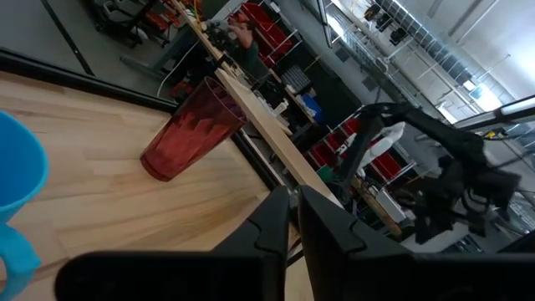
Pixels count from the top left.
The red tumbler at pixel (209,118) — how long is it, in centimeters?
about 16.8 centimeters
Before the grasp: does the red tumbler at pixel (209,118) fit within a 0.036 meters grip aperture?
no
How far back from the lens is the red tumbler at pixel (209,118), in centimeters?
about 37.5 centimeters
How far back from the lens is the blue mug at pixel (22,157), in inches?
about 6.9 inches
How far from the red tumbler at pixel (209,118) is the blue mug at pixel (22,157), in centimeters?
about 22.1 centimeters
